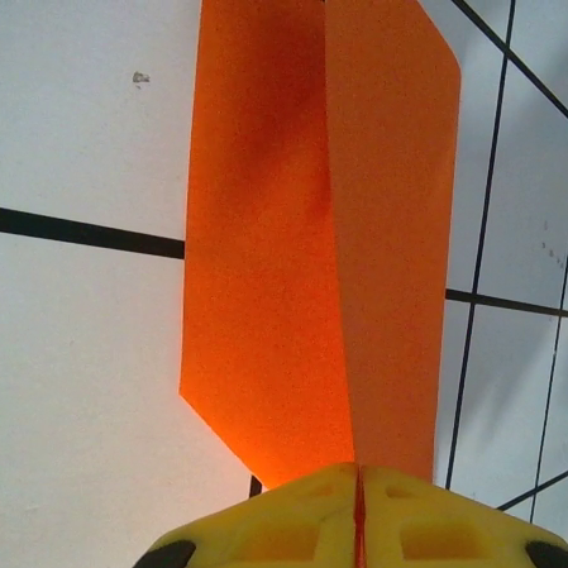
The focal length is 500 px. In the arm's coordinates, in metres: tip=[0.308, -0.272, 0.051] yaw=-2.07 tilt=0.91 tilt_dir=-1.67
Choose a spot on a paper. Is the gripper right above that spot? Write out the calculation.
Paper: at (314, 252)
Spot straight below the gripper: (227, 433)
Offset right in the image ≈ 0.024 m
Offset up in the image ≈ 0.043 m
Image right, in the arm's axes = (cos(yaw), sin(yaw)) = (cos(-2.07), sin(-2.07)) = (-0.479, -0.878)
Image up, in the arm's axes = (-sin(yaw), cos(yaw)) = (0.878, -0.479)
Move = offset right * image right + offset up * image up = 0.024 * (-0.479, -0.878) + 0.043 * (0.878, -0.479) = (0.026, -0.042) m
Target = tip + move = (0.308, -0.272) + (0.026, -0.042) = (0.334, -0.314) m
Length of the move = sqrt(0.026^2 + (-0.042)^2) = 0.049 m
Lined up (within 0.02 m)? 0.049 >= 0.02, so no
